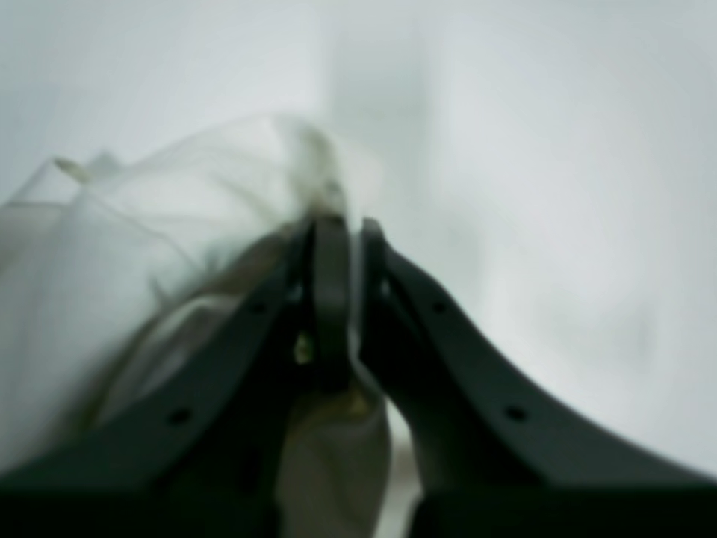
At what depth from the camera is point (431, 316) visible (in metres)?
0.082

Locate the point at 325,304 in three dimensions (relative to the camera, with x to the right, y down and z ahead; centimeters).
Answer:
(-0.8, 0.8, 9.3)

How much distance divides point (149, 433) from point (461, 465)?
1.90 inches

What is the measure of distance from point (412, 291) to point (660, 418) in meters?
0.145

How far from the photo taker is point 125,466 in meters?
0.049

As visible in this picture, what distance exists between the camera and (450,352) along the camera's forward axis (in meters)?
0.072

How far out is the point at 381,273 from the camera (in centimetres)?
9.7

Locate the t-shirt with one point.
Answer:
(56, 300)

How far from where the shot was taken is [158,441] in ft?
0.175

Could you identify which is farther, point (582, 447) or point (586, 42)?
point (586, 42)

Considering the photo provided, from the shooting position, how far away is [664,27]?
0.184 meters

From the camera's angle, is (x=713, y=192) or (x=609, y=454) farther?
(x=713, y=192)

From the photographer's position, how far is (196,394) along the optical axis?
0.206ft

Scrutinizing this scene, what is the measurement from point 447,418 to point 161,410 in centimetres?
4.6

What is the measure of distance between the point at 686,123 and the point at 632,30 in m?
0.048

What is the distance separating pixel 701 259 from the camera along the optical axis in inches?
6.83

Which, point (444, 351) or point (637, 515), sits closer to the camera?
point (637, 515)

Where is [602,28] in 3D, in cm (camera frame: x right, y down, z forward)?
(10.8, -10.7, 18.3)
